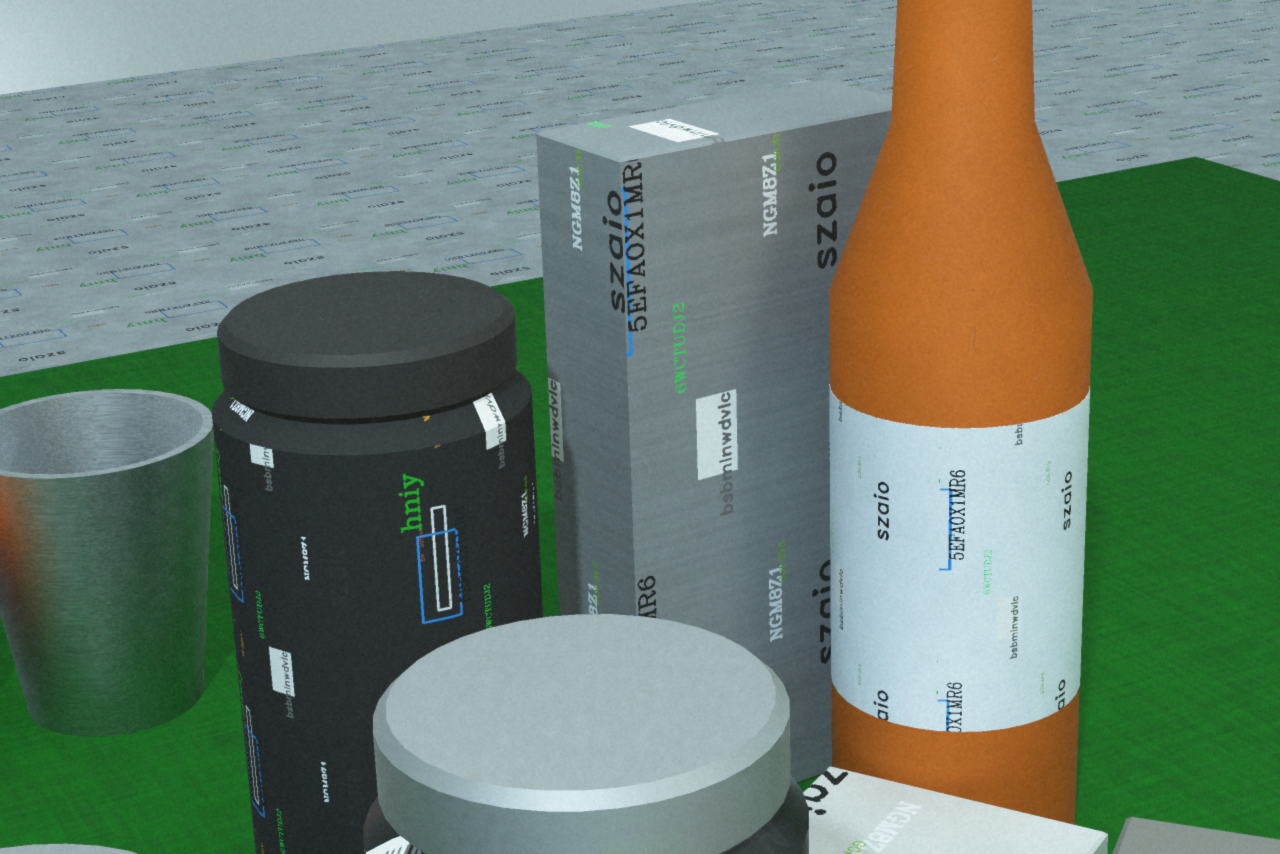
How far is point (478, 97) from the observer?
15.614ft

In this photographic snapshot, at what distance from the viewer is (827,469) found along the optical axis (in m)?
0.593

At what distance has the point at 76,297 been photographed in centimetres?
355.2

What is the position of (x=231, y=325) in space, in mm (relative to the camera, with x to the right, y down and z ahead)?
(-87, -22, 509)

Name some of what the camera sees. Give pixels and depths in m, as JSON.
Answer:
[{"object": "cup", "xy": [106, 556], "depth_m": 0.631}]

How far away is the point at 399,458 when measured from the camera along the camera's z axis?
492mm

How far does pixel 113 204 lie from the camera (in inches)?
159.82

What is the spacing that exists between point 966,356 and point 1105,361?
16.26 inches

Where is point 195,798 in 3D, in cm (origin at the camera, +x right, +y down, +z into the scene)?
(-11.5, 9.6, 62.1)

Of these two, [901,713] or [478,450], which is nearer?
[478,450]

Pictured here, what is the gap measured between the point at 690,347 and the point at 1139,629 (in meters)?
0.208

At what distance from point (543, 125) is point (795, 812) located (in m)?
4.211

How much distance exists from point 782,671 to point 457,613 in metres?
0.123

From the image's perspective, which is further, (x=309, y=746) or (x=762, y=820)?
(x=309, y=746)

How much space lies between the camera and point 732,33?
17.366 feet

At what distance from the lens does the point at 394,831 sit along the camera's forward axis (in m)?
0.344

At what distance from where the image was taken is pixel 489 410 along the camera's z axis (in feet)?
1.657

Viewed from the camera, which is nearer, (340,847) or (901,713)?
(340,847)
